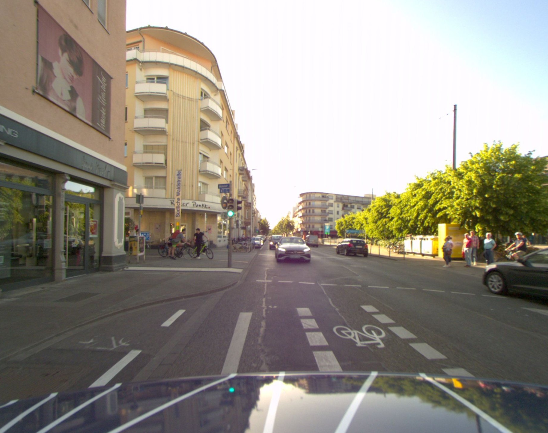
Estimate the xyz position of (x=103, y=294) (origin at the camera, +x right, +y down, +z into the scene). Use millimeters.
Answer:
(-4459, 1986, 6909)

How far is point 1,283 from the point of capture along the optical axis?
6.15 meters

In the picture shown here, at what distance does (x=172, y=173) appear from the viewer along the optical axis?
25.8m

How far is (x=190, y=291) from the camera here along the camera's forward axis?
7555mm

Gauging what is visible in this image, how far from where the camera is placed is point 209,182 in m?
29.3

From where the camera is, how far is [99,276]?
933 cm

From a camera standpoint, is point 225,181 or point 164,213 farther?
point 225,181

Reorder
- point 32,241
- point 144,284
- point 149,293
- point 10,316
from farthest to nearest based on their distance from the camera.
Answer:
1. point 32,241
2. point 144,284
3. point 149,293
4. point 10,316

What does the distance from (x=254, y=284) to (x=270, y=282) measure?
1.99ft

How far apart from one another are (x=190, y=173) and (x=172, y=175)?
1651mm

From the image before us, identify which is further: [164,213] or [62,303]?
[164,213]

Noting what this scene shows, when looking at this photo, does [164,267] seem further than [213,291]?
Yes

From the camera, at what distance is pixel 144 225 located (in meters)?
25.7

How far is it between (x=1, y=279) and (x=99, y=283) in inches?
90.9

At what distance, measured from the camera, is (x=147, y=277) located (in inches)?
375

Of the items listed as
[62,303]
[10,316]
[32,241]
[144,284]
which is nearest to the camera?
[10,316]

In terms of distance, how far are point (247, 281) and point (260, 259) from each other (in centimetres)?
773

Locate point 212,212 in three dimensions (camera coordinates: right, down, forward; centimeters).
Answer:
(-640, -34, 2669)

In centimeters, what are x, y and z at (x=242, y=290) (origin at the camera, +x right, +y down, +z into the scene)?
(-105, 222, 800)

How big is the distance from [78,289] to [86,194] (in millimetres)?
4120

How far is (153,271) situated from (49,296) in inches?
176

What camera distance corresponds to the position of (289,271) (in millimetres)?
11740

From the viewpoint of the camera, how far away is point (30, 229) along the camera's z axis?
1089 centimetres
